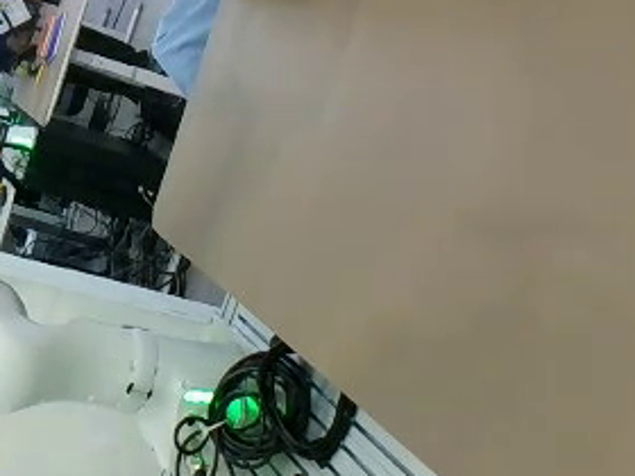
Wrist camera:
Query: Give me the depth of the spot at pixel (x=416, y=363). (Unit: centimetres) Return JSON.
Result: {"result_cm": 69}
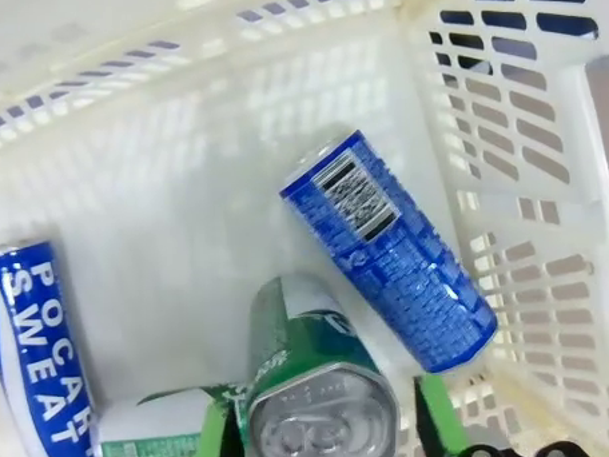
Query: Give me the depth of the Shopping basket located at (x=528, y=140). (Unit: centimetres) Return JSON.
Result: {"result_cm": 18}
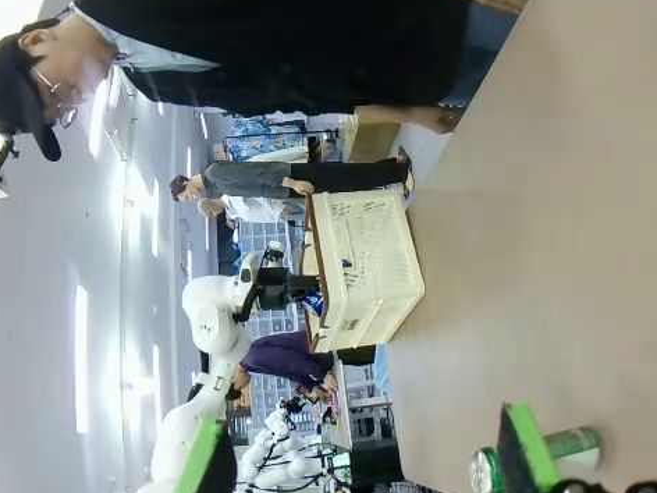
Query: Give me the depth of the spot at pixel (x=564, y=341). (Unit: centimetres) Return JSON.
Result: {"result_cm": 54}
